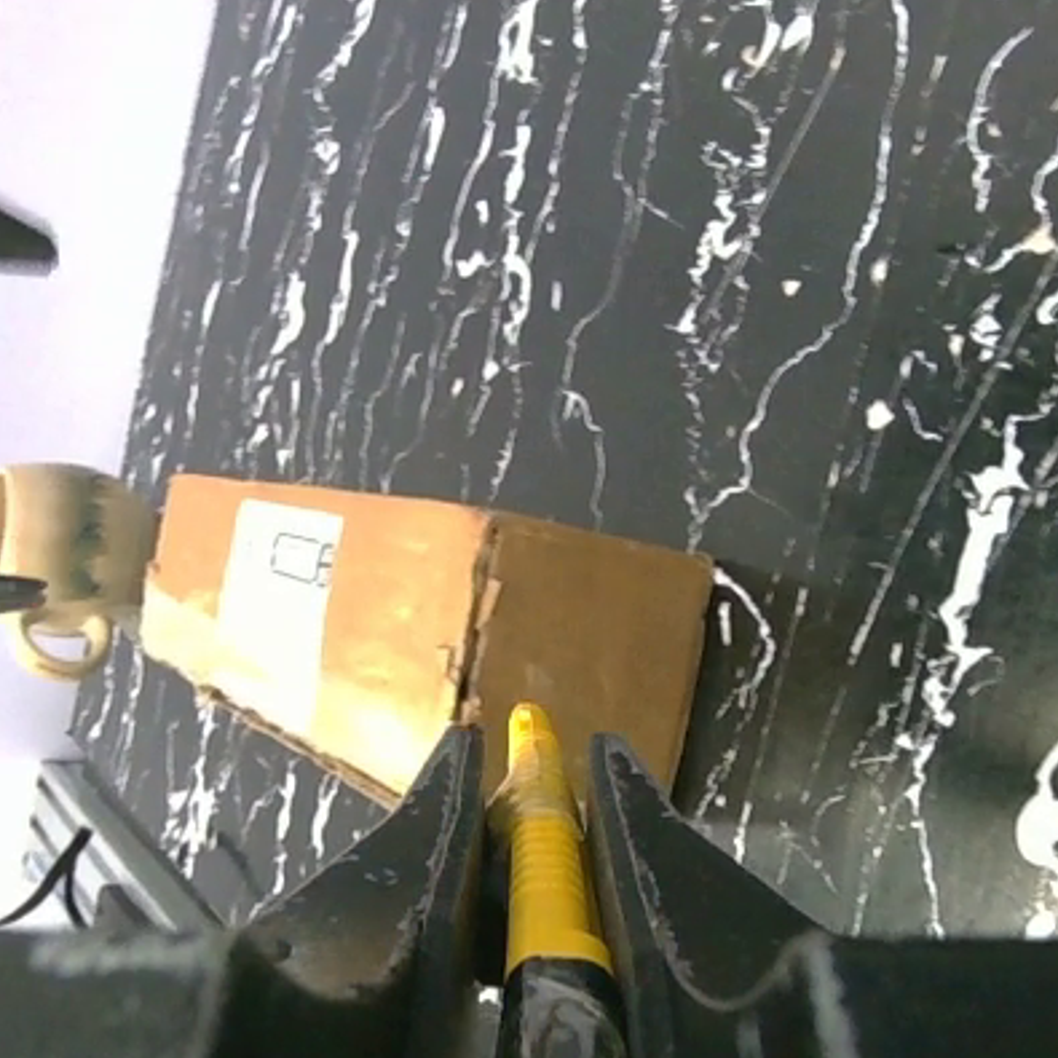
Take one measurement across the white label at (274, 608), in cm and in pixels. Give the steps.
True span ≈ 6.4 cm
Edges: (258, 714), (290, 507)
Apparent span = √((290 - 258)² + (714 - 507)²) = 209 px
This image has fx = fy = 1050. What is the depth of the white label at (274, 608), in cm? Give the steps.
Distance = focal length × true span / apparent span = 1050 × 6.4 / 209 = 32.2 cm
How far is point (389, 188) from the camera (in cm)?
46.1
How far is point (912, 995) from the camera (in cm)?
3.3
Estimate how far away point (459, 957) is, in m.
0.080
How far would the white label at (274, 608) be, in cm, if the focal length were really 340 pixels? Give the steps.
Distance = focal length × true span / apparent span = 340 × 6.4 / 209 = 10.4 cm
